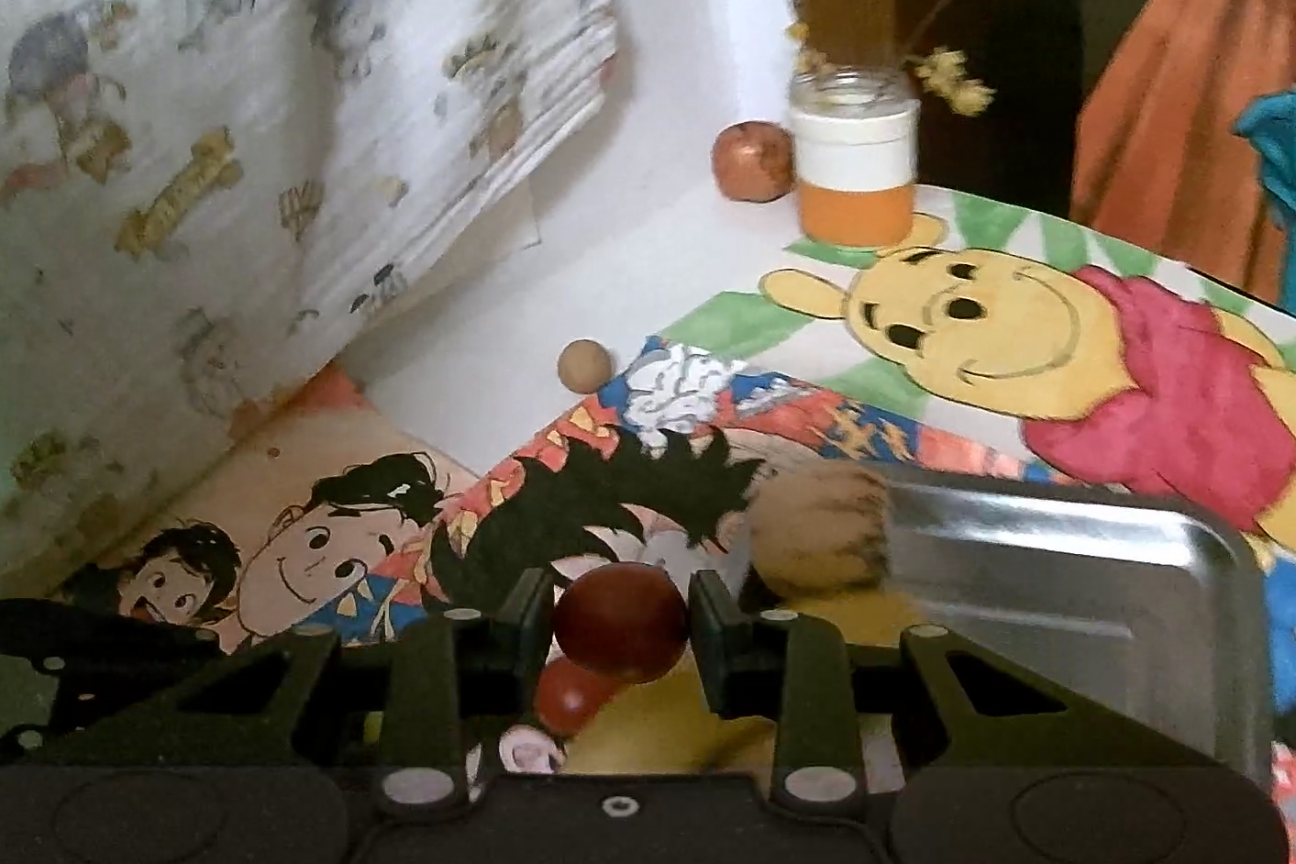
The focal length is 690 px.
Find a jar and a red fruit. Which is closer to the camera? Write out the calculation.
Jar: at (854, 119), depth ≈ 35.5 cm
Red fruit: at (620, 621), depth ≈ 12.7 cm
Compare the depths: 12.7 < 35.5
Closer: red fruit
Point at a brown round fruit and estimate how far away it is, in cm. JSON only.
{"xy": [752, 152], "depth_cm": 45.9}
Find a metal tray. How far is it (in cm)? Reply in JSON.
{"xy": [1129, 600], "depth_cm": 18.7}
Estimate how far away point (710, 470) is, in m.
0.295
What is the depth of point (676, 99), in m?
0.479
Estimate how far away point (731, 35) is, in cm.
48.8
